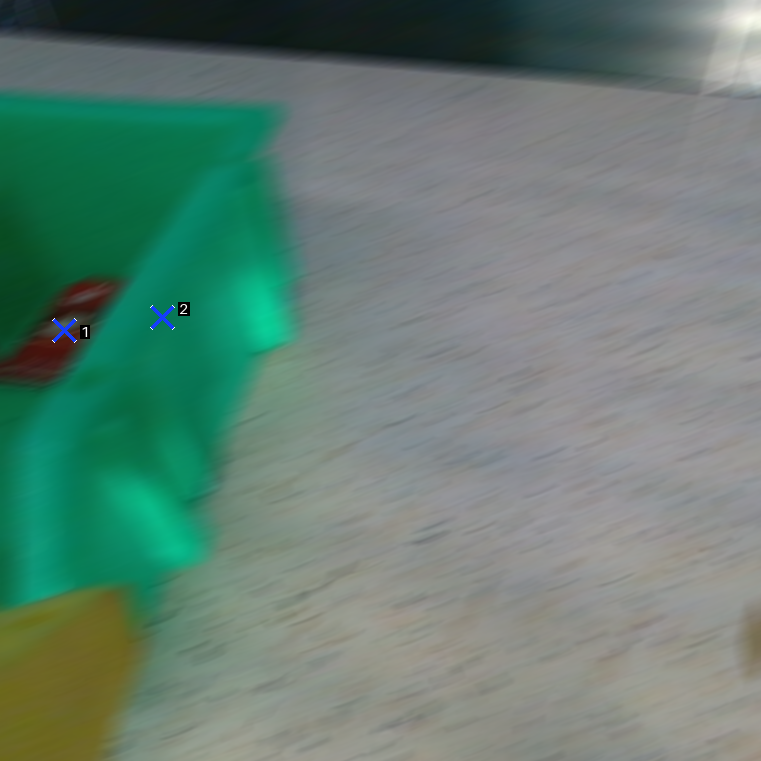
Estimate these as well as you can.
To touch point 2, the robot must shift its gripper 64 millimeters to the left, 24 millimeters up and 66 millimeters forward.
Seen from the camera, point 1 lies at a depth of 235 millimeters.
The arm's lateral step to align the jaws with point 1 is 143 millimeters to the left.
